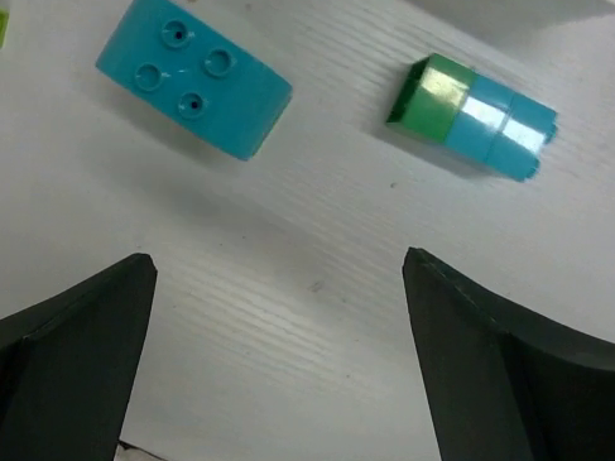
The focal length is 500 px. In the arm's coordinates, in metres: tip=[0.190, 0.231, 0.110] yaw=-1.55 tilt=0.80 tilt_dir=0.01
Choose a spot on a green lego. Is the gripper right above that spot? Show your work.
Green lego: at (432, 97)
Spot straight below the gripper: (281, 224)
Gap right in the picture ≈ 0.061 m
Gap up in the picture ≈ 0.054 m
Picture right, in the arm's axes = (cos(yaw), sin(yaw)) = (cos(-1.55), sin(-1.55)) = (0.021, -1.000)
Picture up, in the arm's axes = (-sin(yaw), cos(yaw)) = (1.000, 0.021)
Move = gap right × picture right + gap up × picture up = 0.061 × (0.021, -1.000) + 0.054 × (1.000, 0.021) = (0.055, -0.060) m
Target = tip + move = (0.190, 0.231) + (0.055, -0.060) = (0.245, 0.171) m
Distance to move = √(0.055² + (-0.060)²) = 0.081 m
Lined up (within 0.02 m)? 0.081 ≥ 0.02, so no
